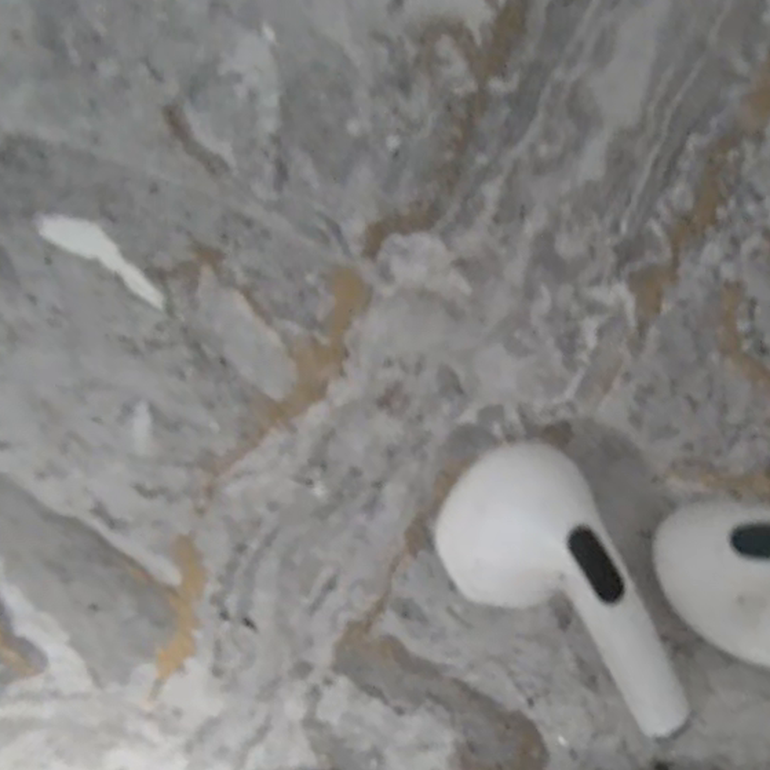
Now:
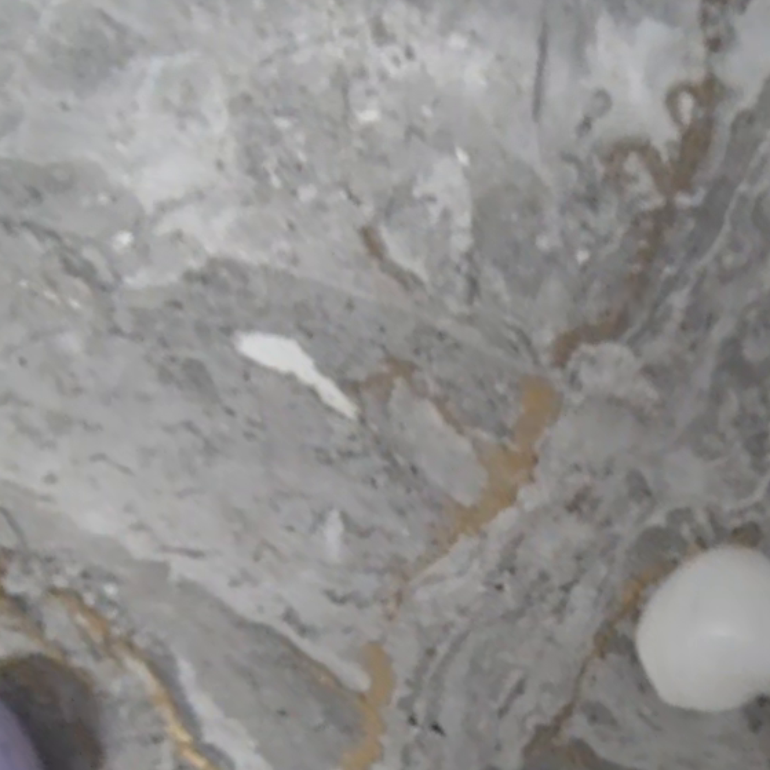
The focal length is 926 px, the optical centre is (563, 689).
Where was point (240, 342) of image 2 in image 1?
[41, 225]
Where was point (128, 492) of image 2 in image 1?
out of view
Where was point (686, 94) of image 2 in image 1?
out of view
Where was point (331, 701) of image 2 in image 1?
[142, 596]
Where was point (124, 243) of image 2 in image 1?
out of view
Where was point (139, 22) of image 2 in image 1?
out of view
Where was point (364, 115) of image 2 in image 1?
out of view
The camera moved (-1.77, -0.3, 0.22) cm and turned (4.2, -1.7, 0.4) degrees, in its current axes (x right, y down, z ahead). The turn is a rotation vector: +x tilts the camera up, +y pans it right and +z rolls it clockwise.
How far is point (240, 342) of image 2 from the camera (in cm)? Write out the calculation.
In image 1: (41, 225)
Lens distortion: small, but non-square pixels can throw off triangulation
Depth by eye ≈ 10.1 cm
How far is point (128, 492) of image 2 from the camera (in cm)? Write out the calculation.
In image 1: out of view, so can't triangulate
Depth by eye ≈ 10.1 cm
